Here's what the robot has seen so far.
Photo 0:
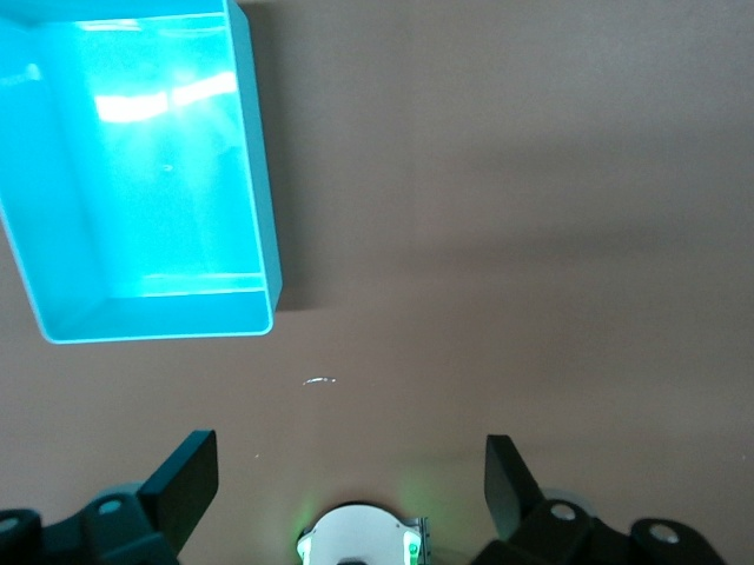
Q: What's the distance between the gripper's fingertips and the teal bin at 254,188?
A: 326 mm
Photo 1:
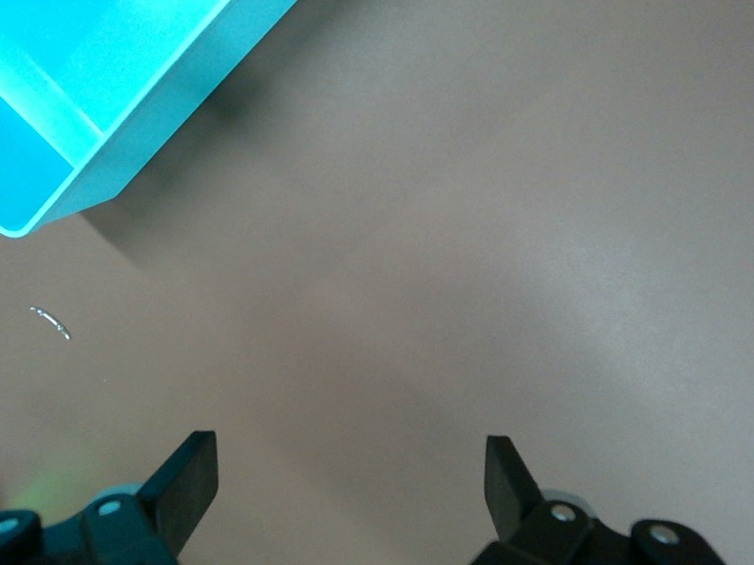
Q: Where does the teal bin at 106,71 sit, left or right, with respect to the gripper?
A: left
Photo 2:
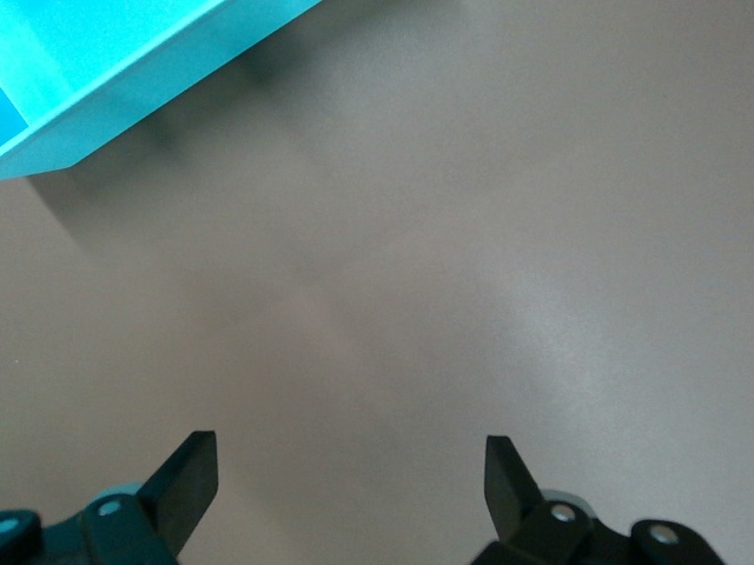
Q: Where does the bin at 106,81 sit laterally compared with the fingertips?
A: 123 mm to the left
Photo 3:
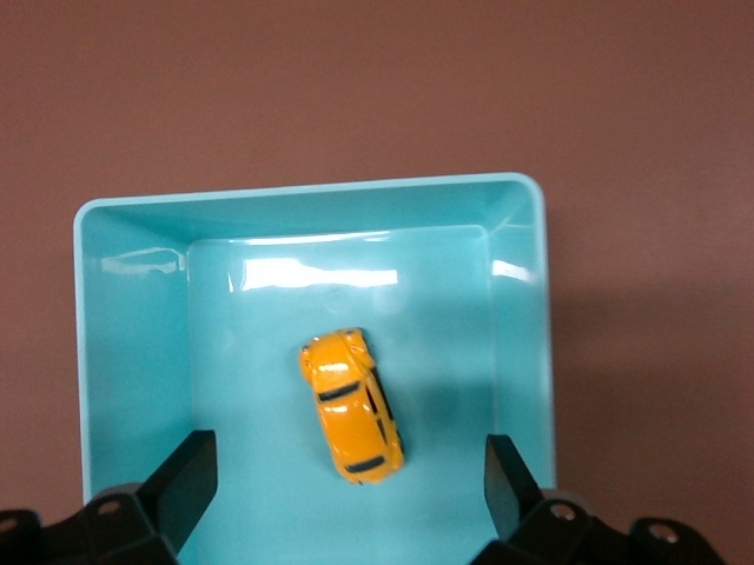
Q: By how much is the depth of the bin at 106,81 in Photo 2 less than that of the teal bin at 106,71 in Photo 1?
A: 124 mm
